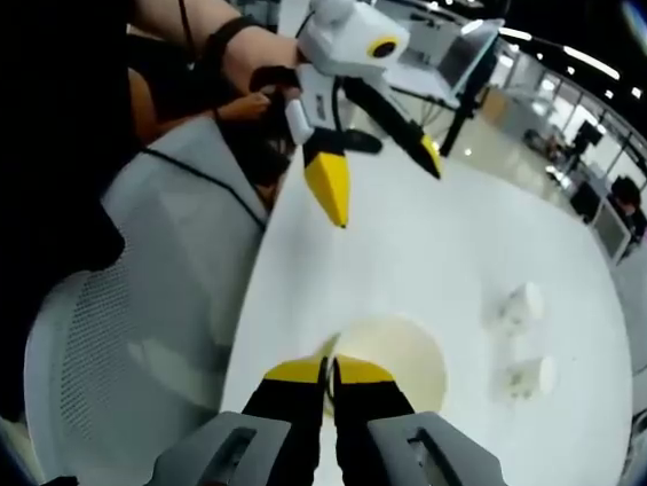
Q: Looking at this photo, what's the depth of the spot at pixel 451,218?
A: 39.6 centimetres
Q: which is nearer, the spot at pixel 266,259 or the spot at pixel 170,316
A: The spot at pixel 170,316
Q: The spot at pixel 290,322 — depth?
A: 25.2 centimetres
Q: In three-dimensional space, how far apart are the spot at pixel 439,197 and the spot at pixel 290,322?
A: 35.8 centimetres
